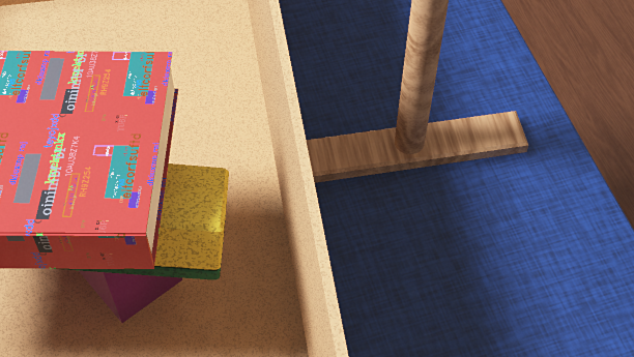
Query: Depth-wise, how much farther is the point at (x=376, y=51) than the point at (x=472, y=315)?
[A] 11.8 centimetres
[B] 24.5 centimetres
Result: A
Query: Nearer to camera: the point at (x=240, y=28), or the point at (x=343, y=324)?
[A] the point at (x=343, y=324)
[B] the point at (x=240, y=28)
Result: A
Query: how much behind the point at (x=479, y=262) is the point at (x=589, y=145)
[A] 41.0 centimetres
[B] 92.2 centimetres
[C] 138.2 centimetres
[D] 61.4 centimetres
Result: B
